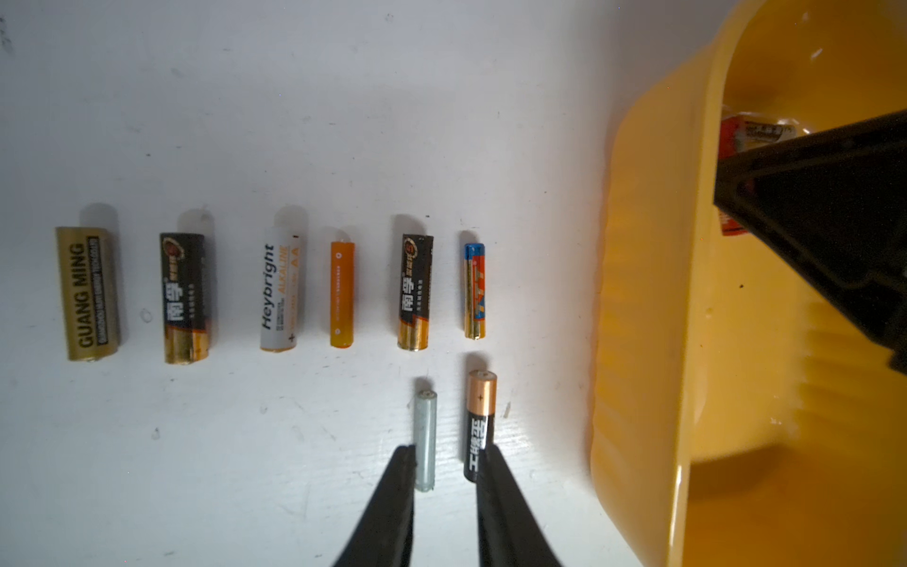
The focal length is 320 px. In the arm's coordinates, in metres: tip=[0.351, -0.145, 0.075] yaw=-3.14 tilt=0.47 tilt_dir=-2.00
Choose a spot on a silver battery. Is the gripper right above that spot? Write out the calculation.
Silver battery: pixel (423, 422)
Spot straight below the gripper: (424, 382)
Offset right in the image: about -0.001 m
Offset up in the image: about -0.015 m
Image right, in the arm's axes = (cos(yaw), sin(yaw)) = (cos(-3.14), sin(-3.14)) = (-1.000, -0.002)
Image up, in the arm's axes = (-sin(yaw), cos(yaw)) = (0.002, -1.000)
Move = offset right * image right + offset up * image up = -0.001 * (-1.000, -0.002) + (-0.015) * (0.002, -1.000) = (0.001, 0.015) m
Target = tip + move = (0.351, -0.145) + (0.001, 0.015) = (0.352, -0.130) m
Distance to move = sqrt(0.001^2 + 0.015^2) = 0.015 m
Lined up (within 0.02 m)? 0.015 < 0.02, so yes
